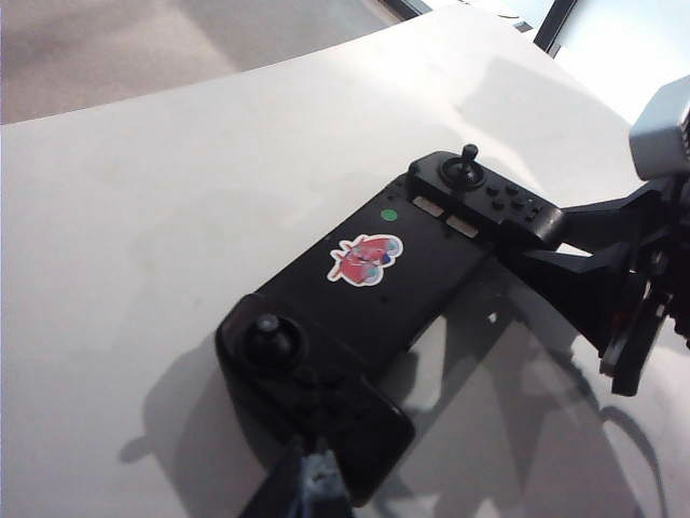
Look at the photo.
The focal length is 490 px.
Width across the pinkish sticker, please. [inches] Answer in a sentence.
I'd say 1.5 in.

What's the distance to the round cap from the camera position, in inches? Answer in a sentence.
I'd estimate 8.8 in.

